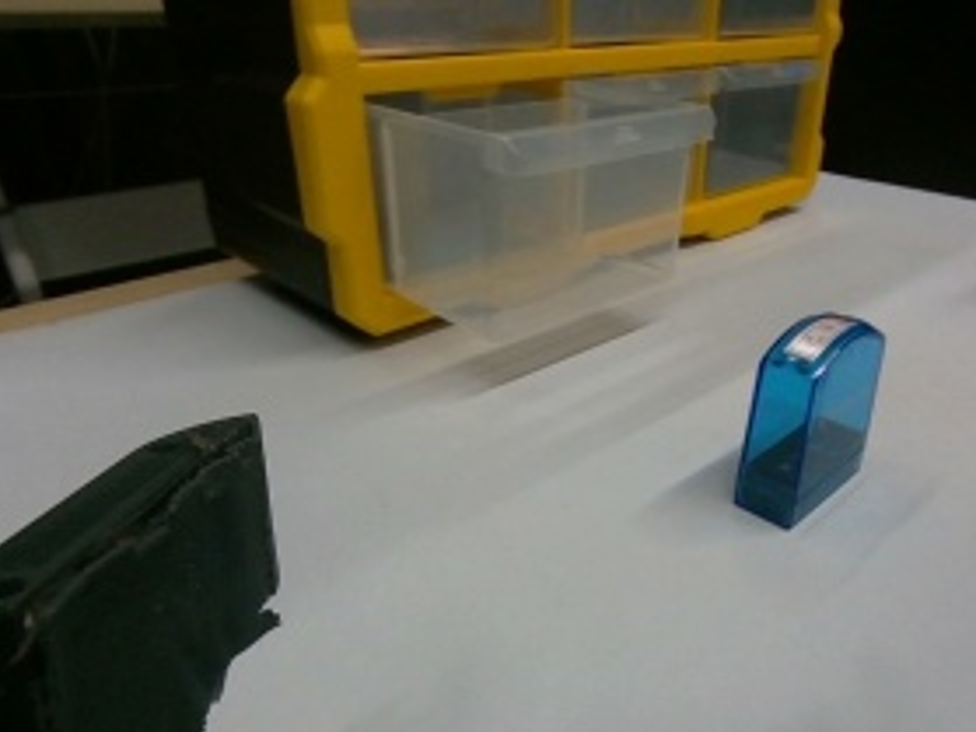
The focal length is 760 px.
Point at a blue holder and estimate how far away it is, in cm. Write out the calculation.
Pixel: (823, 358)
Edges: (788, 527), (830, 314)
Size in pixels = sqrt((830 - 788)**2 + (527 - 314)**2) = 217 px
Physical size ~ 6.7 cm
Depth = focal length * physical size / size in pixels = 760 * 6.7 / 217 = 23.5 cm
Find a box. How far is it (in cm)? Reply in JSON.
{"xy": [533, 187], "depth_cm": 27.6}
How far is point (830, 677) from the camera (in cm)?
19.0
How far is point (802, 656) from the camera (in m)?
0.196
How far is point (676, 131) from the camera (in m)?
0.308
